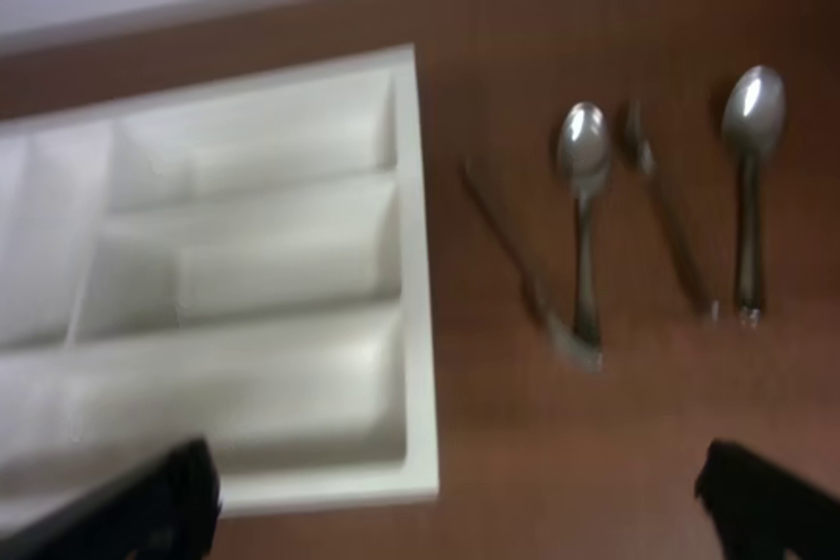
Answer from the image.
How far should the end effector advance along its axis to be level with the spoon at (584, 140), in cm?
33.1 cm.
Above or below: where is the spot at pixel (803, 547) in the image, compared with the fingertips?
The spot at pixel (803, 547) appears below the fingertips in the image.
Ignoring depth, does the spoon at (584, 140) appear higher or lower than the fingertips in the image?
In the image, the spoon at (584, 140) appears higher than the fingertips.
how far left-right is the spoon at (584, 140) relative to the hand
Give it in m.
Roughly 0.096 m right.
